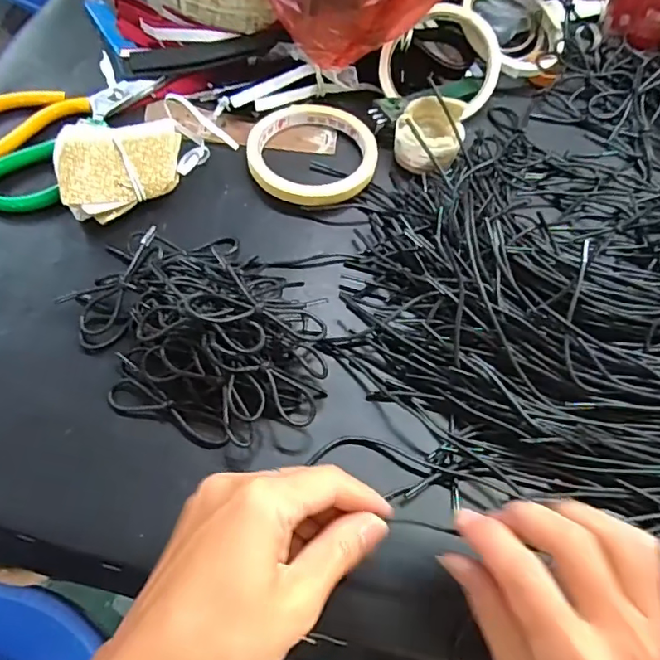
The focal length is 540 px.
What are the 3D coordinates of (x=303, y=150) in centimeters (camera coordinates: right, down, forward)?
(-2.0, -13.6, 41.0)

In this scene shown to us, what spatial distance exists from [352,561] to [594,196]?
0.319 metres

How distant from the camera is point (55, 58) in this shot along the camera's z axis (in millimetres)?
444

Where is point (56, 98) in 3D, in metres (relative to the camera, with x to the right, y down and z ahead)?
(-0.206, -0.175, 0.407)

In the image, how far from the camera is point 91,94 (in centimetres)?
41.4

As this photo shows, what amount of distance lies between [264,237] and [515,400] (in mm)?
195

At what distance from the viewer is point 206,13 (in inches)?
16.67

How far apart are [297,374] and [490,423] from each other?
0.378ft

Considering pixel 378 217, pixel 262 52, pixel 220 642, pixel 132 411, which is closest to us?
pixel 220 642

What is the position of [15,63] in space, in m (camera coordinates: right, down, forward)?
(-0.260, -0.220, 0.446)

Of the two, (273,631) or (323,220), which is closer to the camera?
(273,631)

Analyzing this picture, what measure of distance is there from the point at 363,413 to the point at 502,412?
0.080 m

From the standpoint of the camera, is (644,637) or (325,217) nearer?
(644,637)

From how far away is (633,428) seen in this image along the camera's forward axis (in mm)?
304

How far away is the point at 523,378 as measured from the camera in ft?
1.013

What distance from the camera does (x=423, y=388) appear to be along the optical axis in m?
0.322

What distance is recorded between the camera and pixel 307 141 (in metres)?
0.412

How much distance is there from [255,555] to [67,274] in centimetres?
24.2

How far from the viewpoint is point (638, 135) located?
1.417ft

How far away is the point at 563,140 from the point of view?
1.407 feet

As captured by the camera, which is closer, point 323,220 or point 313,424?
point 313,424

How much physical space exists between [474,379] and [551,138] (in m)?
0.232

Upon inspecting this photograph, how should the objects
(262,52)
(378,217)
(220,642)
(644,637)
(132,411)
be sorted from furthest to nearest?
1. (262,52)
2. (378,217)
3. (132,411)
4. (644,637)
5. (220,642)
